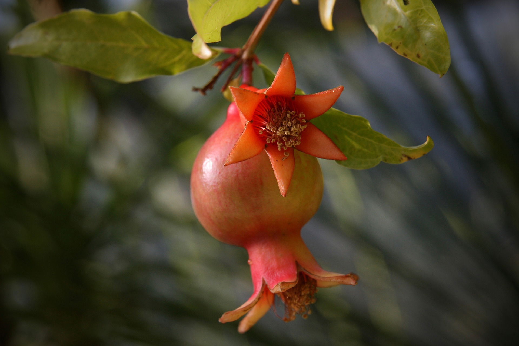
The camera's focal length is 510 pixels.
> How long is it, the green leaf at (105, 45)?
0.061m
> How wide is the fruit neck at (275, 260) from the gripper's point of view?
0.016m
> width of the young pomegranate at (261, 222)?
0.030m
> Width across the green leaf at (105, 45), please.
0.019m
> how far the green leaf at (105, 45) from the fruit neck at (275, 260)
0.087m
